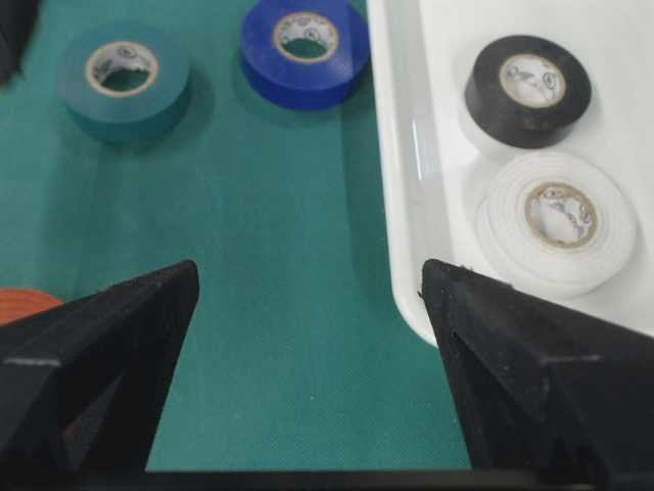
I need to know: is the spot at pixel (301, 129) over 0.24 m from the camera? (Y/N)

Y

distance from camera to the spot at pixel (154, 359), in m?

0.131 m or so.

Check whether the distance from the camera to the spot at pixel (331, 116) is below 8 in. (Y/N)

N

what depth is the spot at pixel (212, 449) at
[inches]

Around 11.3 in.

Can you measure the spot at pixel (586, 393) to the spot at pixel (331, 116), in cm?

Best guess: 30.3 cm.

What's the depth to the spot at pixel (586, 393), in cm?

I'd say 8.1 cm.

